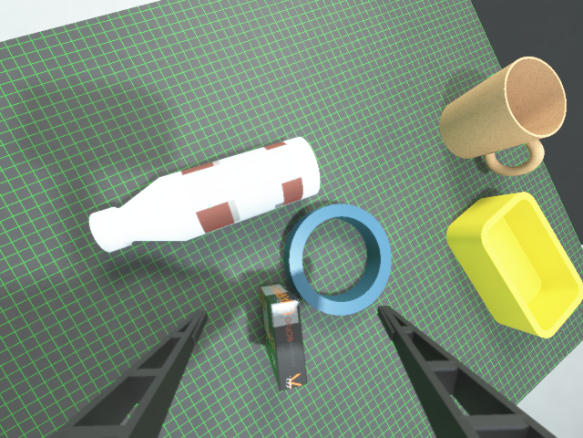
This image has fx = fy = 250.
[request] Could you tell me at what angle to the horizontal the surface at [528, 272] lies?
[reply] 0 deg
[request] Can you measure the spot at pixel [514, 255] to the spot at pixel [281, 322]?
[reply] 29.8 centimetres
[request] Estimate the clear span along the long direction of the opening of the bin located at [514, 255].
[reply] 12.3 centimetres
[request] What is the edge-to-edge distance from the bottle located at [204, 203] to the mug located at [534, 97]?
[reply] 17.6 centimetres
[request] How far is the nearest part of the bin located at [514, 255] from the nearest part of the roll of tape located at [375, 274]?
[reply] 8.8 centimetres
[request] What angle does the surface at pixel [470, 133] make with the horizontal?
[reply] 88 deg
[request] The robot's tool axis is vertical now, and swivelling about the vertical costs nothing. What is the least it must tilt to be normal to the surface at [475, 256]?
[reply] 90 deg
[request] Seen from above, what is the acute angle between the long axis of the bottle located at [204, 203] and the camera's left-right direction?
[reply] 21 deg
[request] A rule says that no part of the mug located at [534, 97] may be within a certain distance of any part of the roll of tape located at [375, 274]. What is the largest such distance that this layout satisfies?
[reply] 13.7 centimetres
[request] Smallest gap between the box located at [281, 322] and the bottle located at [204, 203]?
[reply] 5.9 centimetres
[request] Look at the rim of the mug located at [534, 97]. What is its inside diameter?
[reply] 7.1 centimetres
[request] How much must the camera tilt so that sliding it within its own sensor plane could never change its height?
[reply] 14 deg
